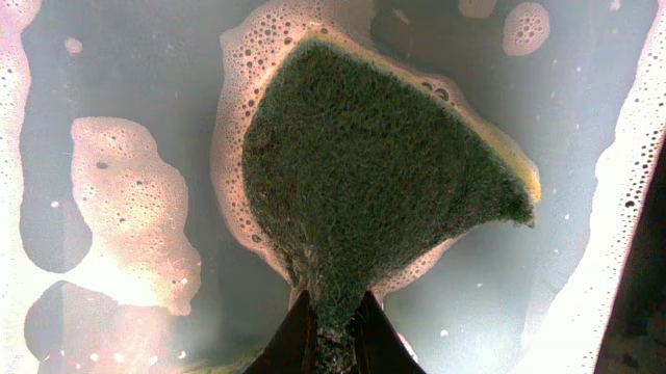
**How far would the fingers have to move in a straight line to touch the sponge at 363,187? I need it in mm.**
Looks like 38 mm.

